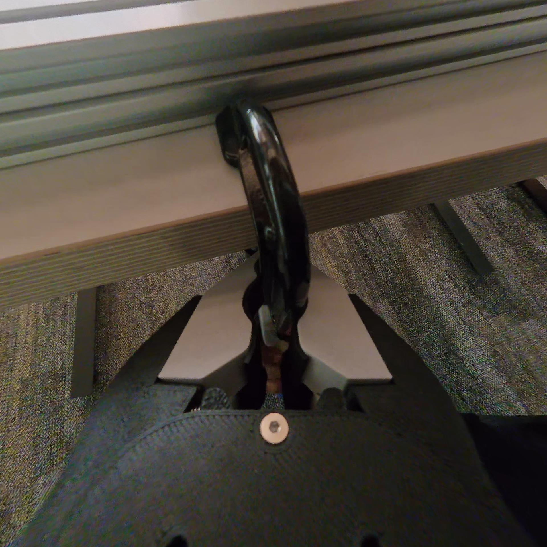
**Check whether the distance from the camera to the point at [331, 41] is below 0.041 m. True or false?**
false

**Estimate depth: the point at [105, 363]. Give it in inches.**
28.0 in

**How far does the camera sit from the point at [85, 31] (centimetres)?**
7.1 cm

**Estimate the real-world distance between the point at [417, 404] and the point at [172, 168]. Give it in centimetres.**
11.3 cm

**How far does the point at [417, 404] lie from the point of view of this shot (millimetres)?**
58 mm

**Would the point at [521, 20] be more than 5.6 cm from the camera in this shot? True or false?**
true

